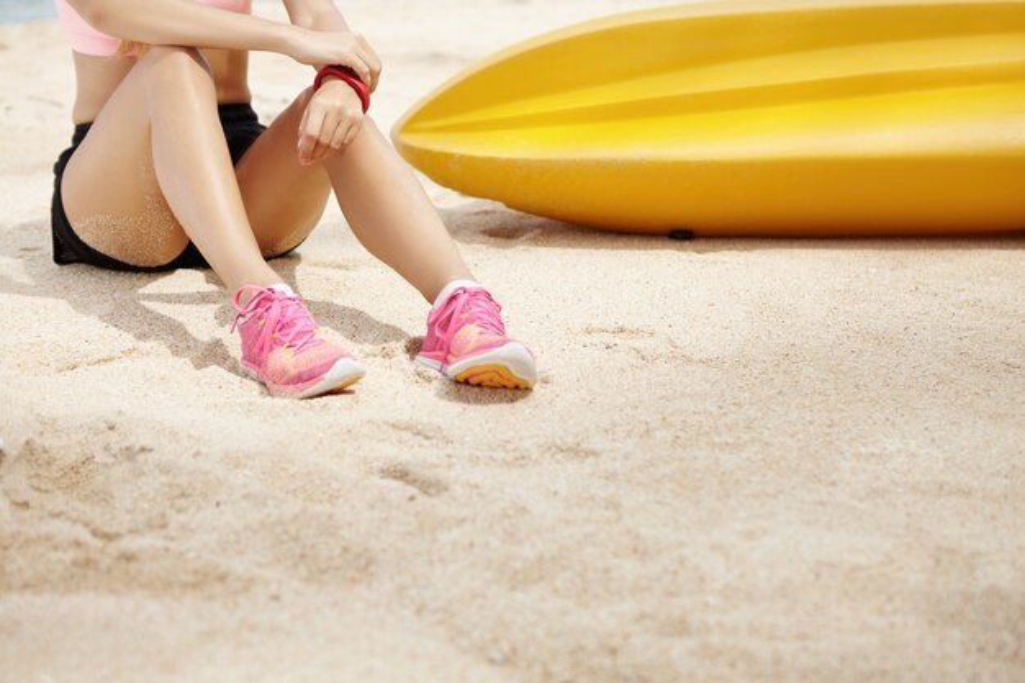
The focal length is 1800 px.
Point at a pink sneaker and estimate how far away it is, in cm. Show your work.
Pixel: (290, 346)
Edge pixels: (234, 295), (339, 390)
Span in the image = √((339 − 234)² + (390 − 295)²) = 142 px
True span ≈ 19.3 cm
Depth = focal length × true span ÷ span in the image = 1800 × 19.3 ÷ 142 = 244.6 cm
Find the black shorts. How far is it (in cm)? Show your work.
Pixel: (190, 257)
Edge pixels: (54, 253), (266, 126)
Span in the image = √((266 − 54)² + (253 − 126)²) = 247 px
True span ≈ 40.7 cm
Depth = focal length × true span ÷ span in the image = 1800 × 40.7 ÷ 247 = 296.6 cm
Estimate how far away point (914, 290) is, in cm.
292.8
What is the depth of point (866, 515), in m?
2.136
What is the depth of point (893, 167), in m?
3.139
